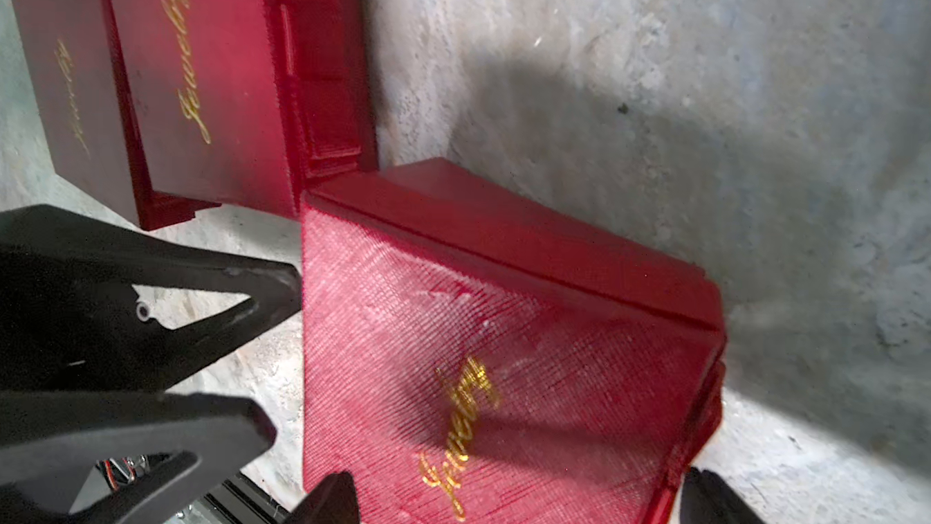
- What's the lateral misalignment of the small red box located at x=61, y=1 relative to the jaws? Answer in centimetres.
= left 17
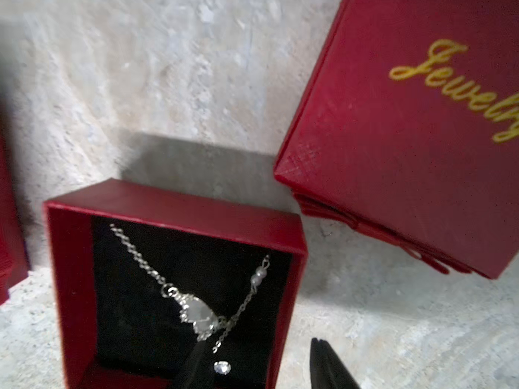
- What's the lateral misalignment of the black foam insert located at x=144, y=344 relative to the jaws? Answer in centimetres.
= left 5
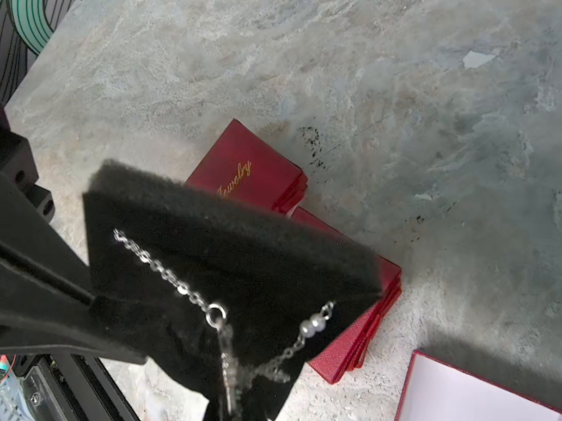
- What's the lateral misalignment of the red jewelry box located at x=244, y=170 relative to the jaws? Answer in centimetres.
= right 1
